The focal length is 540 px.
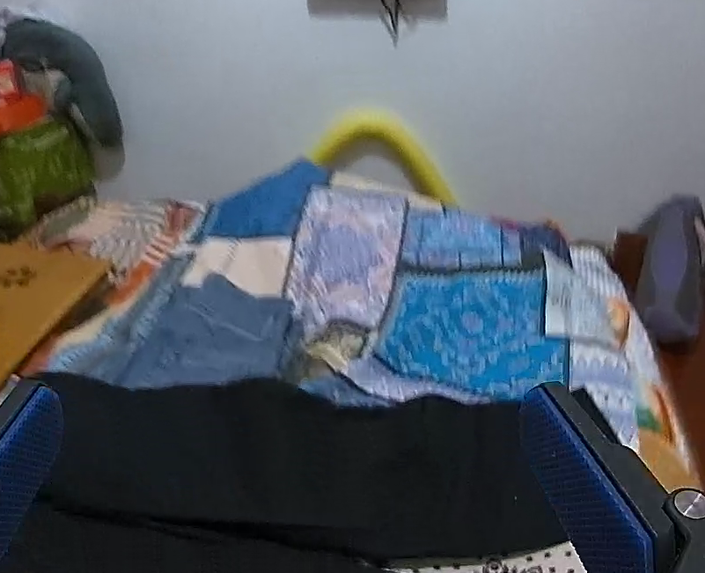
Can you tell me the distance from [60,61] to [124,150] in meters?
0.419

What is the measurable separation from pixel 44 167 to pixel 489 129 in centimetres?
141.6

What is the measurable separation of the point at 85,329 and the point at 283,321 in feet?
1.021

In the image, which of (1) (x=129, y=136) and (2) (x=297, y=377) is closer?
(2) (x=297, y=377)

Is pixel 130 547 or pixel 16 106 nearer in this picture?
pixel 130 547

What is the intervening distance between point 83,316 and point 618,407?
2.854ft

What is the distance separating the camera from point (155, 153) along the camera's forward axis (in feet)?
5.817

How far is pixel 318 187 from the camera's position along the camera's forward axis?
949mm

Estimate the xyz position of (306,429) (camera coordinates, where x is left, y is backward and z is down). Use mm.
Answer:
(39, -471, 127)

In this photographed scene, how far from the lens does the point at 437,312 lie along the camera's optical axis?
0.709 m

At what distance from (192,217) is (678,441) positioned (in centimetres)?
102.8

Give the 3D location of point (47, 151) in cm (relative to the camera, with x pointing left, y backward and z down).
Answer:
(97.7, -151.9, -42.4)

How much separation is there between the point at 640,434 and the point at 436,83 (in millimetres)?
1284

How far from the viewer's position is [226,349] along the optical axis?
68.3 centimetres

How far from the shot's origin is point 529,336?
658mm

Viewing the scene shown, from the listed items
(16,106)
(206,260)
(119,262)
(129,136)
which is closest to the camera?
(206,260)

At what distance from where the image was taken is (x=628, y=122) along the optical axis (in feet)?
4.912

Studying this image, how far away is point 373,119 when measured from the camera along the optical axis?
5.314ft

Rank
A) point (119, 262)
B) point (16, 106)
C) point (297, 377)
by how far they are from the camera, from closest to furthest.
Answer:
1. point (297, 377)
2. point (119, 262)
3. point (16, 106)

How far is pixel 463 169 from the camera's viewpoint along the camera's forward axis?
1663 millimetres

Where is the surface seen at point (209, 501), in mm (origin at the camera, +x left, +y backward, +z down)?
(104, -379, 164)

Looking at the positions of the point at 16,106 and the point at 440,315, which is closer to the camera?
the point at 440,315

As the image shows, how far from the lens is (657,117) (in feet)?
4.819
